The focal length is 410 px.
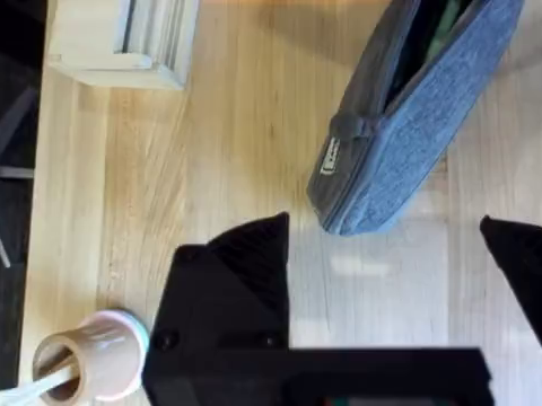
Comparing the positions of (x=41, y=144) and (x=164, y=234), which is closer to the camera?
(x=164, y=234)

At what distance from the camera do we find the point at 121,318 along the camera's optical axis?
0.387m

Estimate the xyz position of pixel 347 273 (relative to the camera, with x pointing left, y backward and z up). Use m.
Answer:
(-0.063, -0.337, -0.058)

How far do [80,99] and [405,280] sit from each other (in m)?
0.375

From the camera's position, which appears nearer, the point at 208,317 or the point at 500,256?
the point at 208,317

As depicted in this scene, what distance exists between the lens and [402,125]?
0.249 metres

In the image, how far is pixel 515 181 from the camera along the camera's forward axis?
303 mm

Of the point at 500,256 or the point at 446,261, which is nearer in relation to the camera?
the point at 500,256

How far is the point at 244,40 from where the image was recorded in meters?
0.391

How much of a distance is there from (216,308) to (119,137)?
35.4cm

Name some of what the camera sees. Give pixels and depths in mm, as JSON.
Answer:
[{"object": "bag", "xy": [419, 102], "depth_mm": 249}]

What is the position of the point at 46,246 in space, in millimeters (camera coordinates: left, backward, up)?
(234, -443, -46)

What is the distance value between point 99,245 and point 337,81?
0.919ft

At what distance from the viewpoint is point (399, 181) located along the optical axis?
28.0 centimetres

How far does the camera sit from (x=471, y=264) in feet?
1.007

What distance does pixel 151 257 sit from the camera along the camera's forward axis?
40.0cm

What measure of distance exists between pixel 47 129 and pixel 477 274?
447 mm

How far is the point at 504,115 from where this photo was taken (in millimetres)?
311
